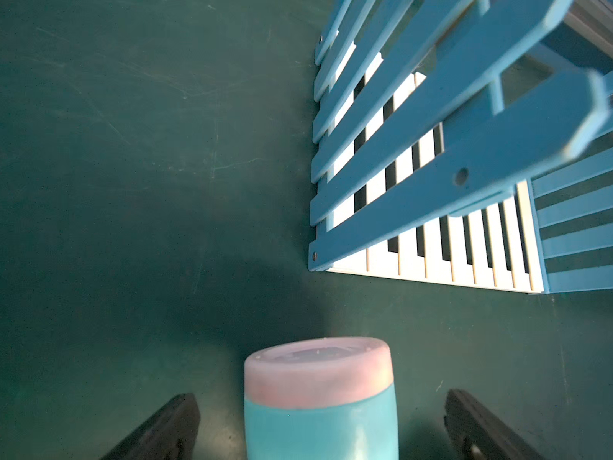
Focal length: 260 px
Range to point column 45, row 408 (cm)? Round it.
13 cm or so.

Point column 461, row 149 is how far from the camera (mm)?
Somewhere near 82 mm.

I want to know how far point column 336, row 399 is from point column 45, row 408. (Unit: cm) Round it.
Straight line: 15 cm.

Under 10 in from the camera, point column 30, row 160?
yes

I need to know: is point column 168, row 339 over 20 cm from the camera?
no

